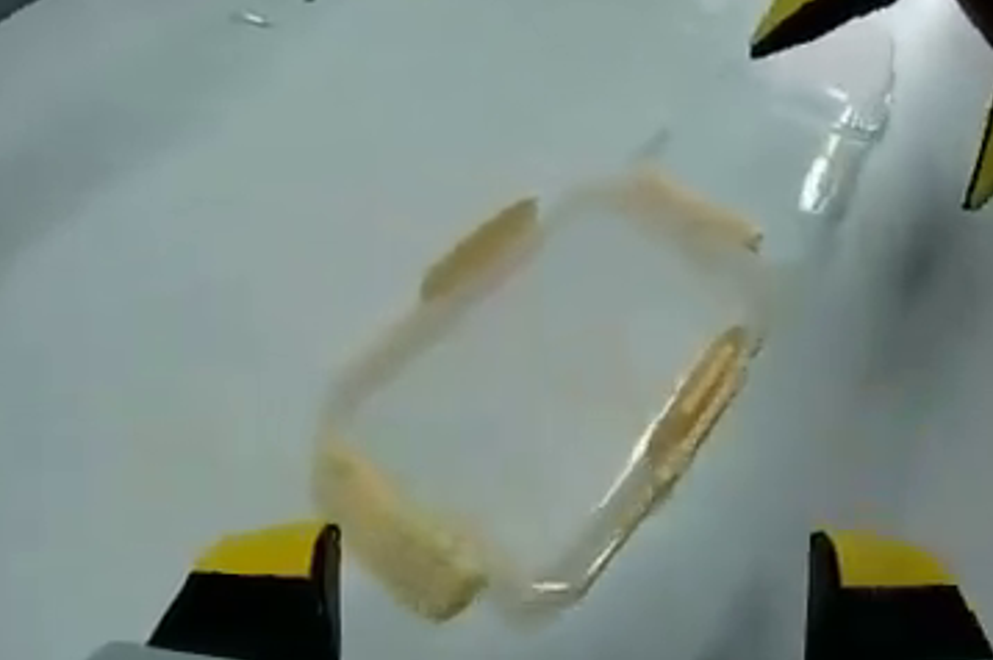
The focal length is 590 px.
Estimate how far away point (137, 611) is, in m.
0.126
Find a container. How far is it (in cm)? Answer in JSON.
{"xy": [517, 422], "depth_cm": 19.6}
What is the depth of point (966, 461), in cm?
19.4
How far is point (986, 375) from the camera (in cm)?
22.6
